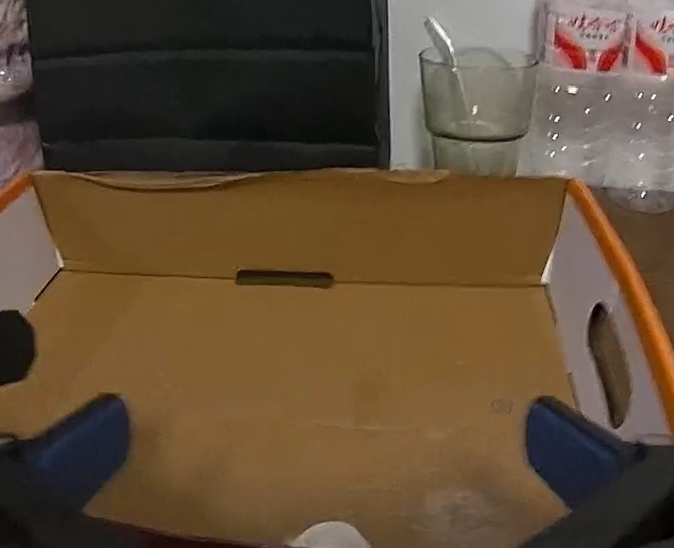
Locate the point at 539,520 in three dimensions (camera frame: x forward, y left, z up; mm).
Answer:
(221, -79, -97)

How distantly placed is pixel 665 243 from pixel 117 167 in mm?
395

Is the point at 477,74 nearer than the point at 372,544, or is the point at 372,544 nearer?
the point at 372,544

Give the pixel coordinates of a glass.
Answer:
(474,108)

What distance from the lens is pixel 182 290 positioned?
0.361 meters

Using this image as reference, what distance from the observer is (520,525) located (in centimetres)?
22.1

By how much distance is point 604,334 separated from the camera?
0.250m

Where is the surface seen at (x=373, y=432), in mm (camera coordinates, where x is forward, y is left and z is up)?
(268, -16, -69)

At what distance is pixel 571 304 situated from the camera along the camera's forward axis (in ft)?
0.979

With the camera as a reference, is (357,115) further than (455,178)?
Yes

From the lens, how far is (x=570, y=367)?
0.289m

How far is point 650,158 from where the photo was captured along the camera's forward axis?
418 millimetres

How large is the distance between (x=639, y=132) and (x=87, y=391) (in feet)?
1.308

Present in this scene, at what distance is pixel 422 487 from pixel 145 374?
0.487ft

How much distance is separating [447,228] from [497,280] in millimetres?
45

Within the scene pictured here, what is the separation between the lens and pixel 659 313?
1.082ft

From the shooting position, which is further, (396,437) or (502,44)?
(502,44)

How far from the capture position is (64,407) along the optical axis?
282 mm
